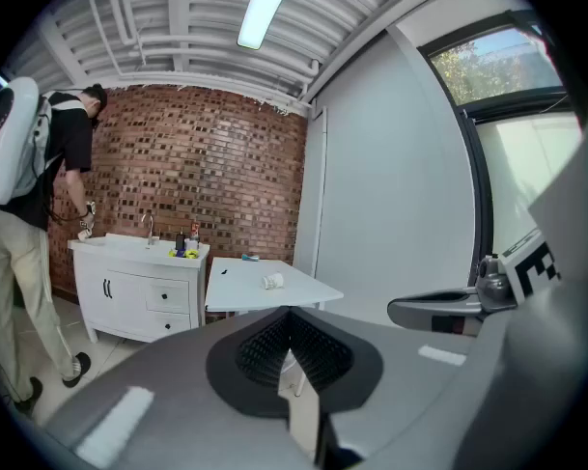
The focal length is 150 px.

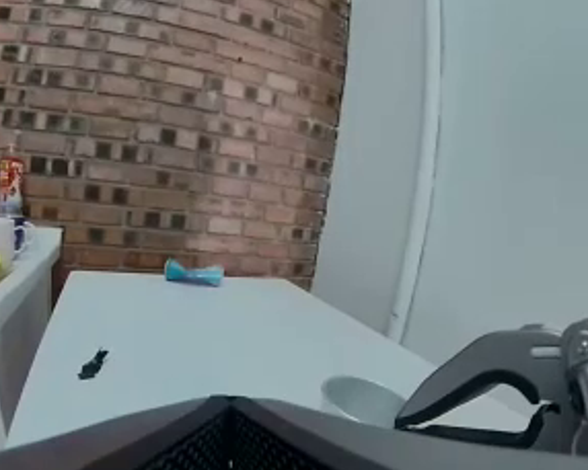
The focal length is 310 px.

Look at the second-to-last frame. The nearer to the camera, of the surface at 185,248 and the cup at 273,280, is the cup at 273,280.
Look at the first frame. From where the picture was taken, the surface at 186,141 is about 100.9 cm away.
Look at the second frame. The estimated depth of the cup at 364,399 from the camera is 24.7 cm.
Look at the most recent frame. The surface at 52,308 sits 69.6 cm from the camera.
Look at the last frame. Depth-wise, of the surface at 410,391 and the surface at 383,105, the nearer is the surface at 410,391.
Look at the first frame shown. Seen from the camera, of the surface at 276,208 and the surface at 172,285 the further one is the surface at 276,208.
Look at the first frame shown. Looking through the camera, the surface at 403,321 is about 12.9 cm away.
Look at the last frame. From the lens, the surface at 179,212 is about 85.1 cm away.
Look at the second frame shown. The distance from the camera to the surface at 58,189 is 66.8 cm.
